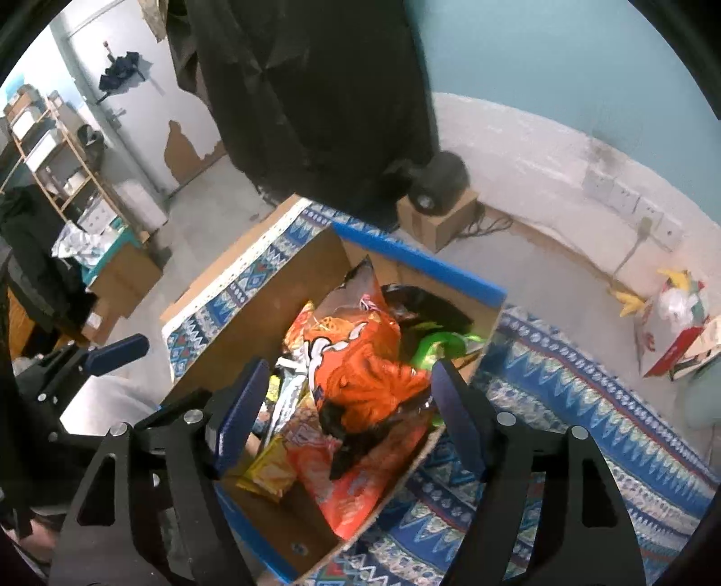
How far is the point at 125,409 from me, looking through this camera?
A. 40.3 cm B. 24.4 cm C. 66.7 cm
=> A
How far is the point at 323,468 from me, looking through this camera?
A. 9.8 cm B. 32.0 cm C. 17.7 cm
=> C
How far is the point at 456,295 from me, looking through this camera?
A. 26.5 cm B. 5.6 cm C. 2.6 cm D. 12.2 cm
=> A
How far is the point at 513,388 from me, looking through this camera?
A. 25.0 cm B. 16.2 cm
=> A
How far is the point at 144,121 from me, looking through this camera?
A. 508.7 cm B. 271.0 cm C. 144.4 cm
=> C
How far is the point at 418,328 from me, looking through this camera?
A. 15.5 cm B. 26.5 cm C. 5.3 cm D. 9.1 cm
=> B
